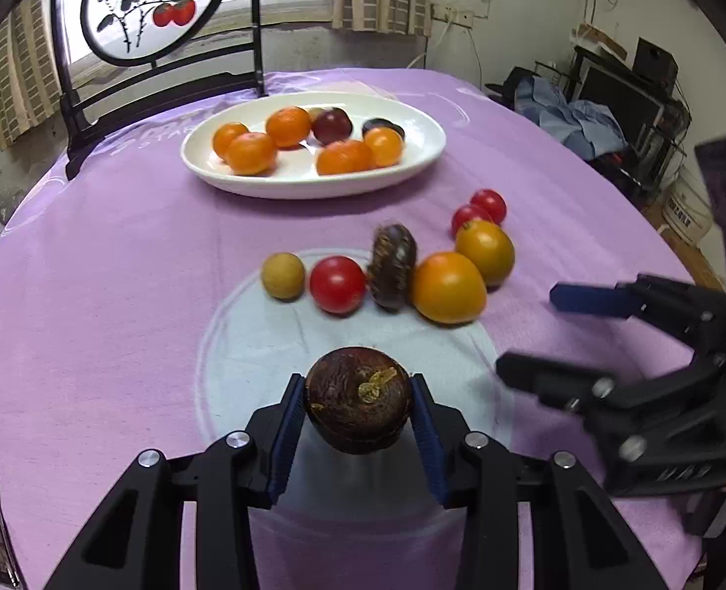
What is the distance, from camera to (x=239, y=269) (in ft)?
0.58

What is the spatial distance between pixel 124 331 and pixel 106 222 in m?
0.14

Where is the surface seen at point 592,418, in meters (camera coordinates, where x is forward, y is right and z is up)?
(0.072, 0.075, -0.039)

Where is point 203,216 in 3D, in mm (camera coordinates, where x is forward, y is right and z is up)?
(208, -123, 62)

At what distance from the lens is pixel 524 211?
23.9 centimetres

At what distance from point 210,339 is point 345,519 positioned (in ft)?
0.37

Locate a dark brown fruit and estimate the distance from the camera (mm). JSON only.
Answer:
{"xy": [359, 398], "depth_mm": 100}

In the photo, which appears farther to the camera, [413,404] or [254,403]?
[254,403]

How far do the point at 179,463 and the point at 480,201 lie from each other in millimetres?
235

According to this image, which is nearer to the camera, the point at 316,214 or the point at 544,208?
the point at 316,214

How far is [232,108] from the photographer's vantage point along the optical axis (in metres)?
0.29

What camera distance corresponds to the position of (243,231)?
198mm

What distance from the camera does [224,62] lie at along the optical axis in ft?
2.42

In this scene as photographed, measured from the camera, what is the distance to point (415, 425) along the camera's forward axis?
0.329ft

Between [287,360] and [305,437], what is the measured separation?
40 mm

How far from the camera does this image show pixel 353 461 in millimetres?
115

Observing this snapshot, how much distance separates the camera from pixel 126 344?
0.14m

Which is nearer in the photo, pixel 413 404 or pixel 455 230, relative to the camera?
pixel 413 404
